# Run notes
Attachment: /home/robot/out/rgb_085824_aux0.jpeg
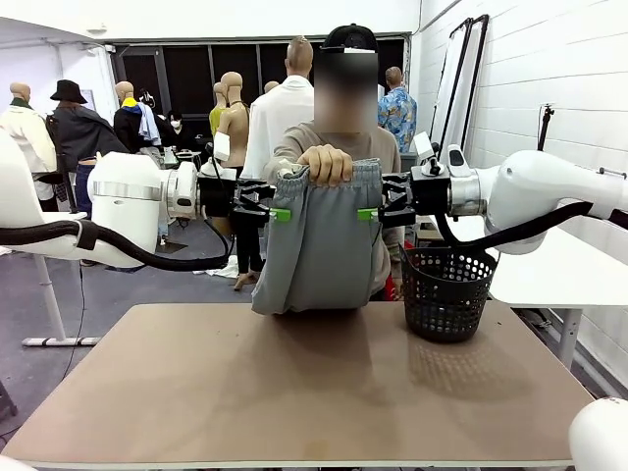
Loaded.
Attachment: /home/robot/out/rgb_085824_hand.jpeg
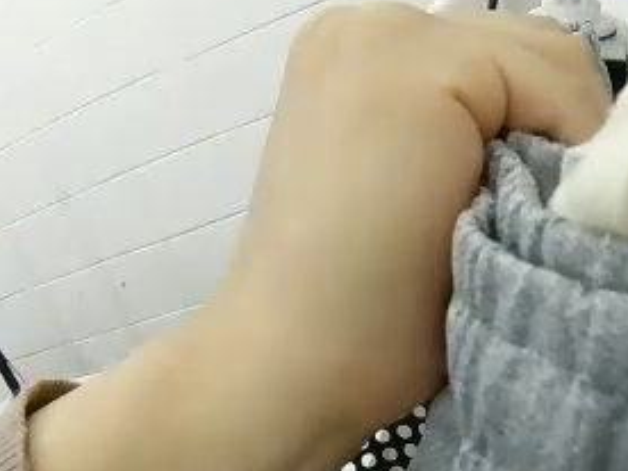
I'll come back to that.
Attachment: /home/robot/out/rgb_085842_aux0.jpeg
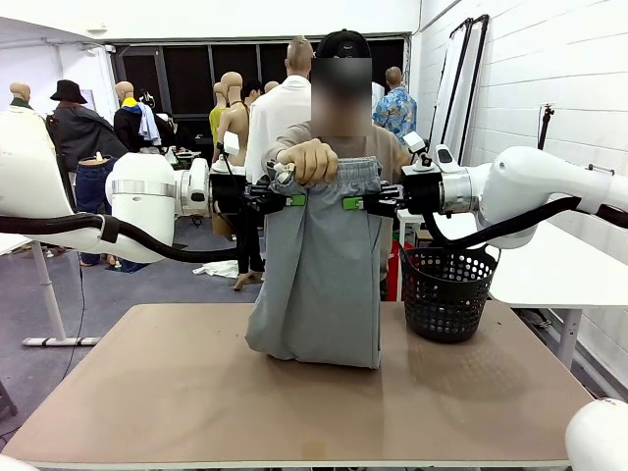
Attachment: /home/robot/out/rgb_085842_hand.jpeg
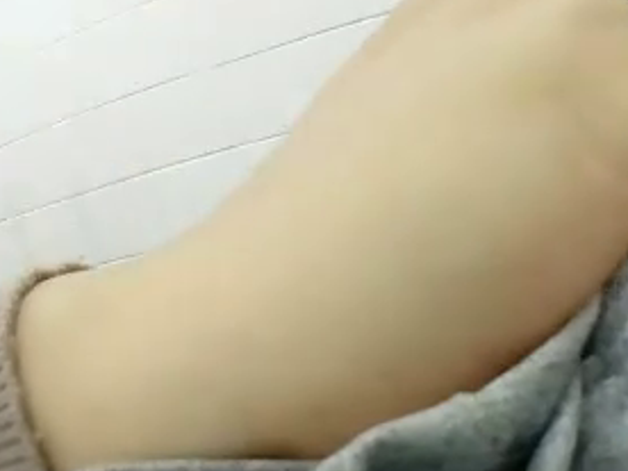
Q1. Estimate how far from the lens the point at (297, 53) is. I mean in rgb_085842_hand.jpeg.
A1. Roughly 175.7 cm.

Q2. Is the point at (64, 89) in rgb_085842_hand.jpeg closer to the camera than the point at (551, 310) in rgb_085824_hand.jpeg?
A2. No.

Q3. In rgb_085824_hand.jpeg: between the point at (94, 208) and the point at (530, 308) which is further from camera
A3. The point at (94, 208).

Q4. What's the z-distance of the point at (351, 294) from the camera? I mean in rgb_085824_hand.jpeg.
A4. Roughly 14.9 cm.

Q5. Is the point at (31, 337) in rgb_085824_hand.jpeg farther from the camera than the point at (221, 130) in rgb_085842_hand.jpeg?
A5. Yes.

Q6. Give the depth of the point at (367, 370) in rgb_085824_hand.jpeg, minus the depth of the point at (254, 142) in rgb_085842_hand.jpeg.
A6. -168.1 cm.

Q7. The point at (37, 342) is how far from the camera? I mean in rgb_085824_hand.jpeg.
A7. Roughly 220.5 cm.

